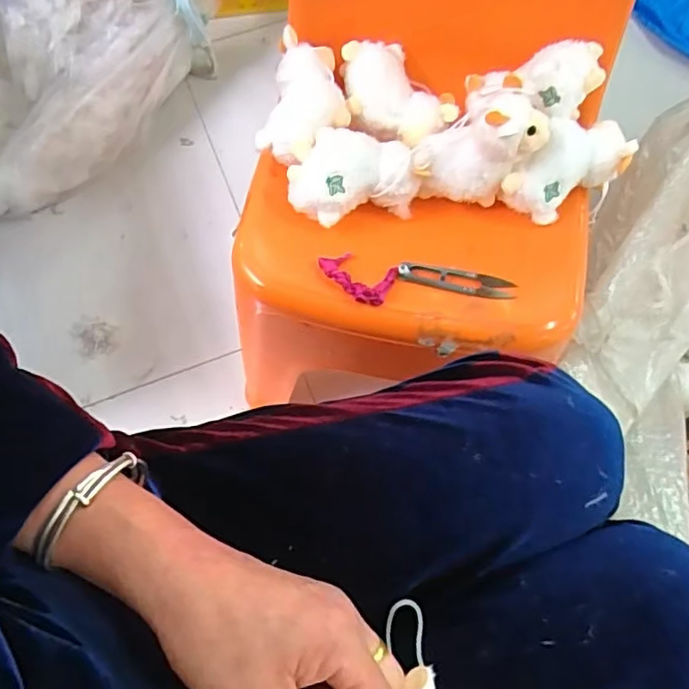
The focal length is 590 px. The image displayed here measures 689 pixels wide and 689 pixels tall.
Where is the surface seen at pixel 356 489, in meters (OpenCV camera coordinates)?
(0.007, 0.084, 0.342)

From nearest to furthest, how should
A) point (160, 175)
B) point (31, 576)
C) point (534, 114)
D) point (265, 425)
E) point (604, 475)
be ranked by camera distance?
point (31, 576), point (604, 475), point (265, 425), point (534, 114), point (160, 175)

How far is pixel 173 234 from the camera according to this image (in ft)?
2.993

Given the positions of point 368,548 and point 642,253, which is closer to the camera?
point 368,548

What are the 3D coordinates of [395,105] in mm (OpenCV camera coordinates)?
(49, -232, 566)

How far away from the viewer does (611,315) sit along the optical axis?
0.612m

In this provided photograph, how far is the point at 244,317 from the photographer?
594 mm

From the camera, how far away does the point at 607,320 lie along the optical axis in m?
0.611

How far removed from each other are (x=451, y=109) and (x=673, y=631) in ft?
1.478

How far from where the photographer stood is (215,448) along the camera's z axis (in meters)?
0.362

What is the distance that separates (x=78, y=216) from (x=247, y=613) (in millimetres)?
825

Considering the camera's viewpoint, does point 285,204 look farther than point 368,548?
Yes

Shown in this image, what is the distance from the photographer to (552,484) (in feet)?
1.089

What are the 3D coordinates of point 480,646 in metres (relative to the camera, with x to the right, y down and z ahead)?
(0.074, 0.164, 0.322)

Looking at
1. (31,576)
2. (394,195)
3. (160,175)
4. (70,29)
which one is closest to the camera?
(31,576)

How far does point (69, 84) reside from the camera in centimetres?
83.3

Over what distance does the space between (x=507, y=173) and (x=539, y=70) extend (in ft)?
0.296

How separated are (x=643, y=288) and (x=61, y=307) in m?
0.761

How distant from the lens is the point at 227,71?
1081mm

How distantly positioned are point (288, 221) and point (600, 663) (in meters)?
0.418

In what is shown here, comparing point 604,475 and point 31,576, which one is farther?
point 604,475

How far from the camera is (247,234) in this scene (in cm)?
56.4

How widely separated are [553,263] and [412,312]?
0.464 ft
